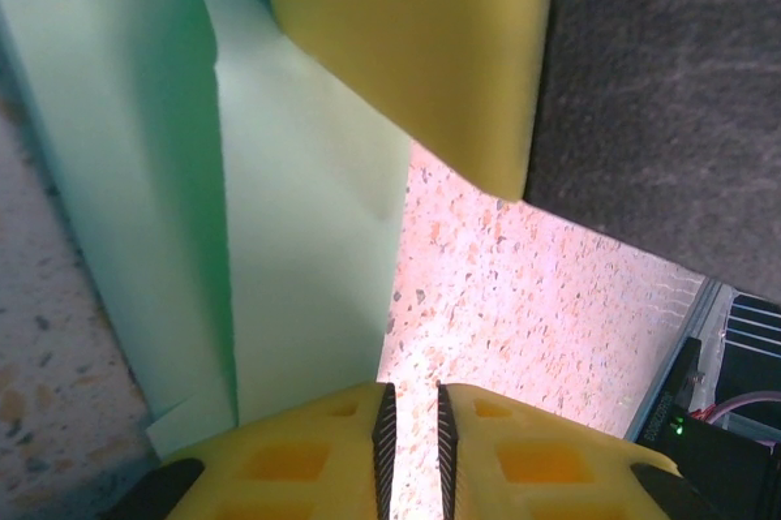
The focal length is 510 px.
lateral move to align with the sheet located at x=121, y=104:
1.3 in left
